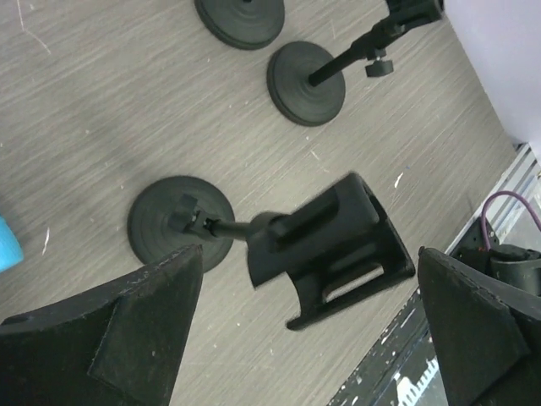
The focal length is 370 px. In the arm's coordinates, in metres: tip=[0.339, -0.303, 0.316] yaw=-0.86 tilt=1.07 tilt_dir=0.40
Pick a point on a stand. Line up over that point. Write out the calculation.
Stand: at (303, 78)
Where the gripper would land: (281, 248)
Error right in the picture ≈ 0.131 m
Error up in the picture ≈ 0.214 m
Picture right, in the arm's axes = (cos(yaw), sin(yaw)) = (cos(-0.86), sin(-0.86)) = (0.652, -0.758)
Picture up, in the arm's axes = (-sin(yaw), cos(yaw)) = (0.758, 0.652)
Move = error right × picture right + error up × picture up = 0.131 × (0.652, -0.758) + 0.214 × (0.758, 0.652) = (0.248, 0.040) m
Target = tip + move = (0.339, -0.303) + (0.248, 0.040) = (0.587, -0.263) m
Distance to move = √(0.248² + 0.040²) = 0.251 m
Lined up before the move (within 0.02 m)? 0.251 ≥ 0.02, so no
